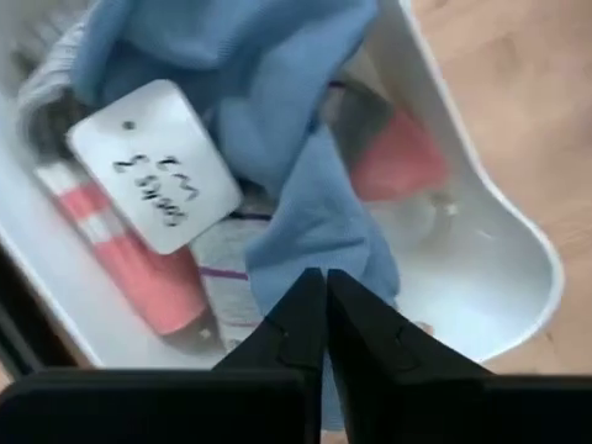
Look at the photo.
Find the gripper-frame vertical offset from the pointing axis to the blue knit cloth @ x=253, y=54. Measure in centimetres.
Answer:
The TCP, moving up or down in the gripper frame to center on the blue knit cloth @ x=253, y=54, needs to go 6.3 centimetres up.
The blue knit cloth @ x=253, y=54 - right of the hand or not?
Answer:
No
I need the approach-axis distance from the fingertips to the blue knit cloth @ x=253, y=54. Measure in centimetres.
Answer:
Along the gripper's pointing direction, the blue knit cloth @ x=253, y=54 lies ahead of the fingertips by 3.7 centimetres.
